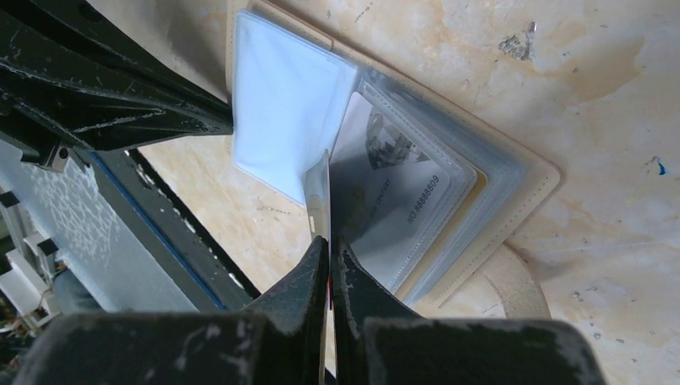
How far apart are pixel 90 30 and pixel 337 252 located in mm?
147

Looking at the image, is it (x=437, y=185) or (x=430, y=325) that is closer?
(x=430, y=325)

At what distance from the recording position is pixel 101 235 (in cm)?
48.6

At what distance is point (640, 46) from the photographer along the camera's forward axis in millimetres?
101

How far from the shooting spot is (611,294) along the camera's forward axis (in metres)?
0.138

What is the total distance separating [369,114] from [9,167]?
0.750 meters

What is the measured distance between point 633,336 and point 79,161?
482 mm

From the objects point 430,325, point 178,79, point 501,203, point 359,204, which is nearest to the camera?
point 430,325

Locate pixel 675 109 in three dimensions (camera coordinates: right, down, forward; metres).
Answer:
(0.096, -0.024, 0.103)

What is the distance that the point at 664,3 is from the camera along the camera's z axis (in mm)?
94

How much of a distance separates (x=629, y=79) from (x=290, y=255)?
207 millimetres

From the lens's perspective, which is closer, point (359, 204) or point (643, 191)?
point (643, 191)

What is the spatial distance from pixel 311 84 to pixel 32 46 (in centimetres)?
11.1

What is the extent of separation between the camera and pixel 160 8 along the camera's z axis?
0.211 meters

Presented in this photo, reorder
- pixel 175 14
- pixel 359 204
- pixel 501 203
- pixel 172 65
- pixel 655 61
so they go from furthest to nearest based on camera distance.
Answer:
pixel 172 65 > pixel 175 14 > pixel 359 204 > pixel 501 203 > pixel 655 61

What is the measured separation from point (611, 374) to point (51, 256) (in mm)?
873

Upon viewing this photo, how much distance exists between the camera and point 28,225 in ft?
2.567

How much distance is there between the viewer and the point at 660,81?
102 millimetres

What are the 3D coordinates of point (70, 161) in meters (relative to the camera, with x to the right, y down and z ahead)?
(-0.309, -0.036, 0.416)

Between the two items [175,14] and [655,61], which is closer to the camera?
[655,61]

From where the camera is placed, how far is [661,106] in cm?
10.4

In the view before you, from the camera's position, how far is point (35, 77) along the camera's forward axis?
0.145m

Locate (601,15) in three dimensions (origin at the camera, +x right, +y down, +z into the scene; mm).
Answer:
(74, -50, 102)
